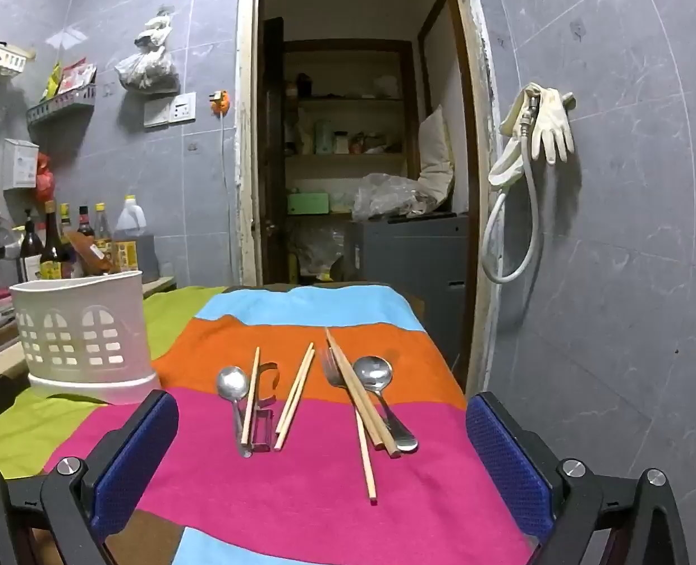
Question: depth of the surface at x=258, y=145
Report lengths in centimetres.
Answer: about 93.8 centimetres

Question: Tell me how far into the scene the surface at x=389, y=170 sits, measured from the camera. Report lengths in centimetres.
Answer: about 217.2 centimetres

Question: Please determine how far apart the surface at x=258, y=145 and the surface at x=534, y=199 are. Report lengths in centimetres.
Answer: about 78.6 centimetres

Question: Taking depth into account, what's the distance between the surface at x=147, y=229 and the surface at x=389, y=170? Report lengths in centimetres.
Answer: about 167.9 centimetres

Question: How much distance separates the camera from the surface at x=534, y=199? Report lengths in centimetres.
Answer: about 79.8 centimetres

